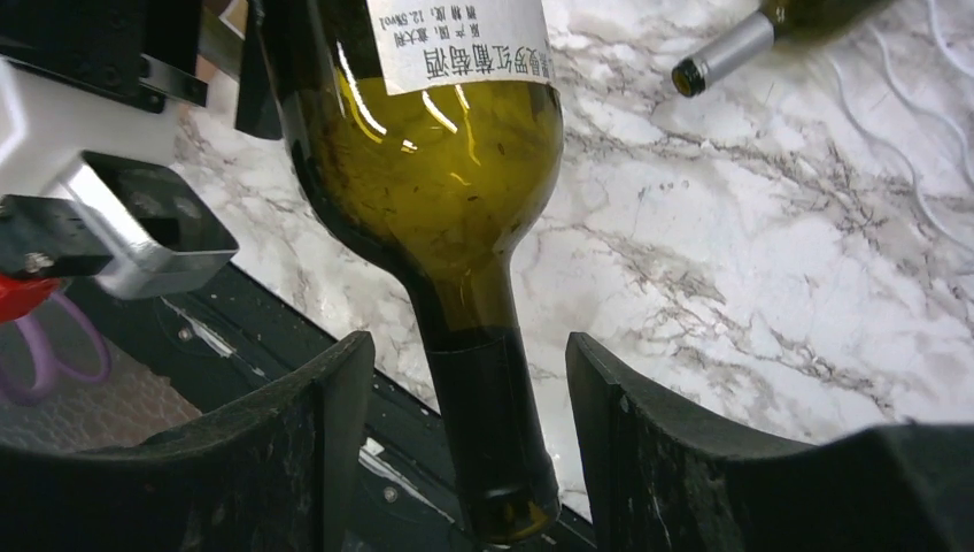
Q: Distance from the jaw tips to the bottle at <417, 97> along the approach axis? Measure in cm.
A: 1.3
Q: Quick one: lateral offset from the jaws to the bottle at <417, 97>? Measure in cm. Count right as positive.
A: -1.0
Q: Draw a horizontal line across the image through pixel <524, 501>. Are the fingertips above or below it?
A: above
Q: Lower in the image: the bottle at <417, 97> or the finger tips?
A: the finger tips
